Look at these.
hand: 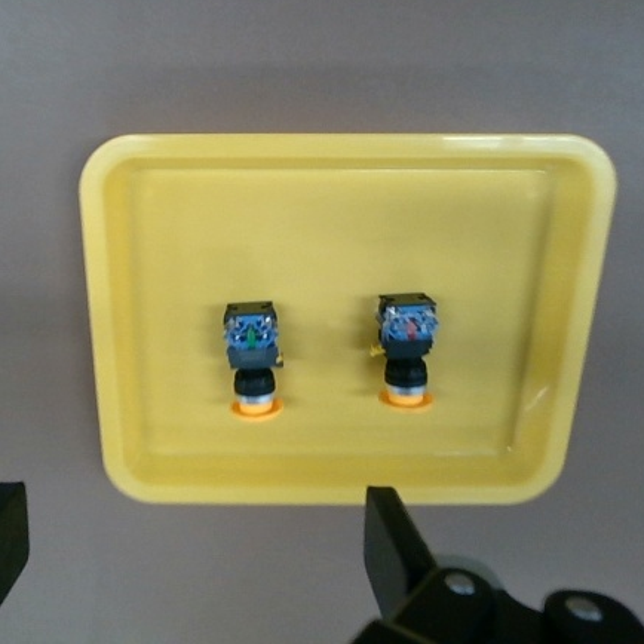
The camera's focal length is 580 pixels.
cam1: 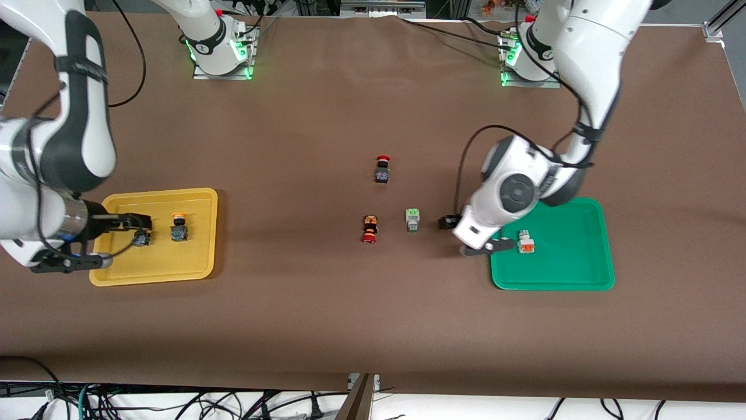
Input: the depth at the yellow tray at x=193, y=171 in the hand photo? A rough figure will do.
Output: About 38 cm.
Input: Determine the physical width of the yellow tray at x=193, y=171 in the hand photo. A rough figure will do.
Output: About 33 cm.
